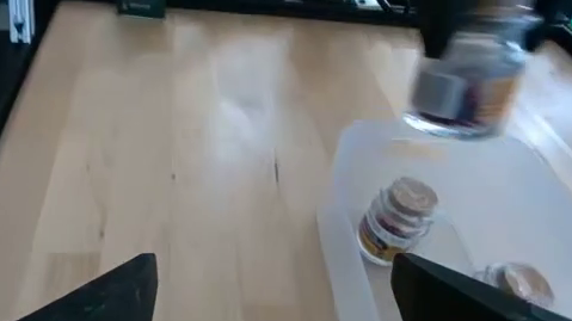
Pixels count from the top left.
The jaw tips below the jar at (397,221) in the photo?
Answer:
Yes.
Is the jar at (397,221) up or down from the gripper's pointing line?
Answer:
Down.
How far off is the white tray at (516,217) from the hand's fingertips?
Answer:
32.6 cm.
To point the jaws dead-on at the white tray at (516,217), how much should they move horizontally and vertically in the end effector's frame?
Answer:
Right 23.2 cm, down 6.9 cm.
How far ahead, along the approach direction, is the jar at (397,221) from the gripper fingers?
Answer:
13.5 cm.
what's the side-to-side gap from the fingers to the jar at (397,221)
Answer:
Right 9.1 cm.
